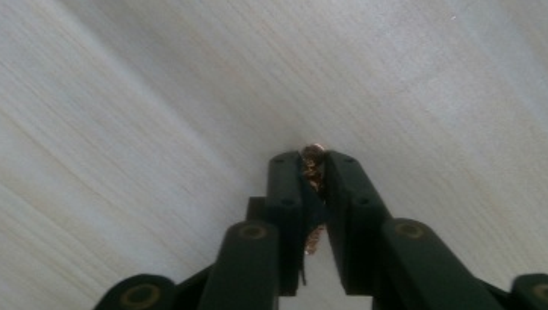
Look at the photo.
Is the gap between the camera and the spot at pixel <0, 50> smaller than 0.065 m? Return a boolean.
False
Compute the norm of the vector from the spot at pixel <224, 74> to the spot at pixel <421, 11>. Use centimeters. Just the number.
6.1
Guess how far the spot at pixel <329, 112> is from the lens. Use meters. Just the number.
0.103
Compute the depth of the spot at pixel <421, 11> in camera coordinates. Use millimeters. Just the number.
94
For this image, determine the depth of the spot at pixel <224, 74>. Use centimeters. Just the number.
10.1
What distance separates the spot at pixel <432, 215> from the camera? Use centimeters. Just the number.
11.3
